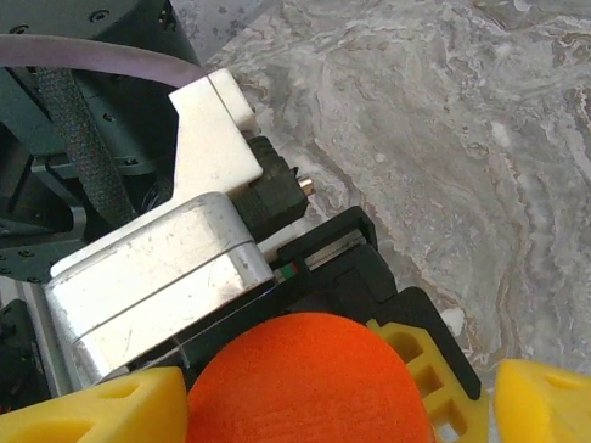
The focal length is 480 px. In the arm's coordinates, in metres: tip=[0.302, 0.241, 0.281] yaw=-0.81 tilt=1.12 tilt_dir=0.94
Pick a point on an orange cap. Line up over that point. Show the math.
Orange cap: pixel (307, 409)
Spot straight below the gripper: (340, 386)
Error right in the image ≈ -0.006 m
Error up in the image ≈ -0.004 m
Image right, in the arm's axes = (cos(yaw), sin(yaw)) = (cos(-0.81), sin(-0.81)) = (0.689, -0.724)
Image up, in the arm's axes = (-sin(yaw), cos(yaw)) = (0.724, 0.689)
Move = error right * image right + error up * image up = -0.006 * (0.689, -0.724) + (-0.004) * (0.724, 0.689) = (-0.007, 0.002) m
Goal = tip + move = (0.302, 0.241) + (-0.007, 0.002) = (0.295, 0.243) m
Distance to move = sqrt((-0.007)^2 + 0.002^2) = 0.007 m
Lined up already (within 0.02 m)? 0.007 < 0.02, so yes
